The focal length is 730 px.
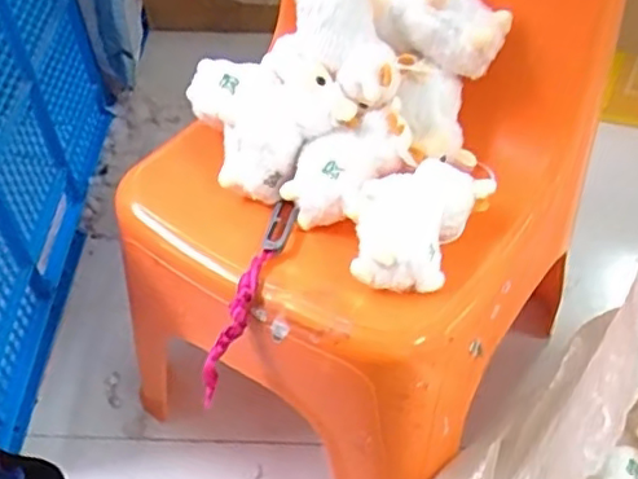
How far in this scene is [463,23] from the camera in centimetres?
59.7

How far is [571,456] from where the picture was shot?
579mm

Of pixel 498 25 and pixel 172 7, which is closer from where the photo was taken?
pixel 498 25

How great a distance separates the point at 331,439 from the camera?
1.986 ft

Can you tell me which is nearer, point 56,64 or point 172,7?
point 56,64

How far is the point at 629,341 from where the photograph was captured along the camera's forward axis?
54.3cm

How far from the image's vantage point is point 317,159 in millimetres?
592

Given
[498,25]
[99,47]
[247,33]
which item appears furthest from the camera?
[247,33]

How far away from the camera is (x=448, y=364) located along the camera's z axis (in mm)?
538

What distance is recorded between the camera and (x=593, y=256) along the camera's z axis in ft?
3.203

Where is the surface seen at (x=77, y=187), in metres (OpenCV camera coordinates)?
(-0.338, -0.073, 1.007)

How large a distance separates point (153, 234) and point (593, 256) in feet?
2.068

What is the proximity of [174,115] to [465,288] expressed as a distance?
2.363 ft

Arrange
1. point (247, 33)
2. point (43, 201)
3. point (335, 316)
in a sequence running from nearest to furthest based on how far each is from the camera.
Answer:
point (335, 316) < point (43, 201) < point (247, 33)

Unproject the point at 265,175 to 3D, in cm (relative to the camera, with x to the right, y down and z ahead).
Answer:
(-4.5, -5.4, 60.9)

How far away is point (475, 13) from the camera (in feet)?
1.949

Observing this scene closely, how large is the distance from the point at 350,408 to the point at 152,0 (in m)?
1.007

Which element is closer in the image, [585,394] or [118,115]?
[585,394]

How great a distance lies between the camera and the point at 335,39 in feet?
1.938

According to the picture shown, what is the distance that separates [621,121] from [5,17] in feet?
2.815

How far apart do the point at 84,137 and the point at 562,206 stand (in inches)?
27.41

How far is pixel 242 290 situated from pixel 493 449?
0.266m

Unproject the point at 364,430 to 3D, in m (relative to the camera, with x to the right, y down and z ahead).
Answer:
(0.036, 0.152, 0.576)
